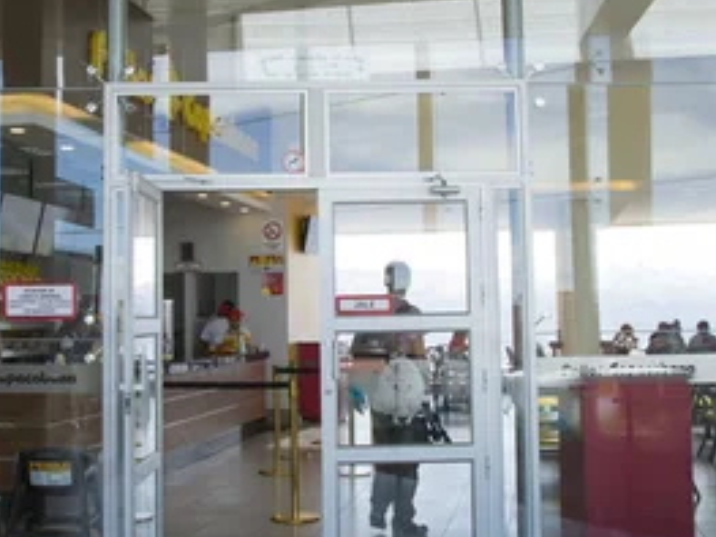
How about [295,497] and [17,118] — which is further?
[295,497]

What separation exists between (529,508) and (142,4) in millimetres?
3271

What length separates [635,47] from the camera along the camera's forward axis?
263 inches

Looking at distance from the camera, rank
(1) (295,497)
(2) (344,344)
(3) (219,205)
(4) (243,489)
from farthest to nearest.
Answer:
(3) (219,205) → (4) (243,489) → (1) (295,497) → (2) (344,344)

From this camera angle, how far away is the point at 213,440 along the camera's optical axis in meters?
12.0

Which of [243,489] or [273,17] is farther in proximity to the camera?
[243,489]

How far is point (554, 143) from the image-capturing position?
6.42 metres

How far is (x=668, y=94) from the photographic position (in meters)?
6.60

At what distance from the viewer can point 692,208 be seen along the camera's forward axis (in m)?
6.54

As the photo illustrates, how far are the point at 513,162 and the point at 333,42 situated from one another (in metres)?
1.20

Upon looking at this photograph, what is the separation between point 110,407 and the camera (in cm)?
576

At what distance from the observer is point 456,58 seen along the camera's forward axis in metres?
6.55

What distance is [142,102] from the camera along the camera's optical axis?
20.1 ft

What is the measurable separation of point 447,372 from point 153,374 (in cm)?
146

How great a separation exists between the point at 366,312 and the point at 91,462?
1.56m

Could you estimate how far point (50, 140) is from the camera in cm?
618

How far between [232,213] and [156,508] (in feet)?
38.1

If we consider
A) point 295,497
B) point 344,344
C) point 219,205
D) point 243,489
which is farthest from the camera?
point 219,205

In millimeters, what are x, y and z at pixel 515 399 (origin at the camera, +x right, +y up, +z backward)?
(785, -649, -6225)

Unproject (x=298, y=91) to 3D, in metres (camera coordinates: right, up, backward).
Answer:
(-0.31, 0.92, -6.28)

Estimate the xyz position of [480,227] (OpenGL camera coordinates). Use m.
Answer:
(0.61, 0.21, -6.18)

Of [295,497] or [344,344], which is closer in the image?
[344,344]

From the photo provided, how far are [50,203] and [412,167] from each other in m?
1.87
